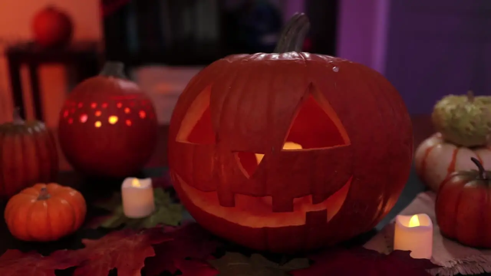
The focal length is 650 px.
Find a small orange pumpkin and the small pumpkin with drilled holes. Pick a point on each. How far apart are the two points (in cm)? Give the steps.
Small orange pumpkin: pixel (45, 212), depth: about 73.9 cm
Small pumpkin with drilled holes: pixel (108, 125), depth: about 91.3 cm
Offset in the image plane: about 10.8 cm
Depth offset = 91.3 - 73.9 = 17.4 cm
Straight-line distance = sqrt(offset in the image plane^2 + depth offset^2) = sqrt(10.8^2 + 17.4^2) = 20.5 cm
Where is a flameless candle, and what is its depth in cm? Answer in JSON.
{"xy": [414, 235], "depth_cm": 67.4}
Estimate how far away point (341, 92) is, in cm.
68.5
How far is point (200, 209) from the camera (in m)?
0.717
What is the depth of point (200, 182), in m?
0.699
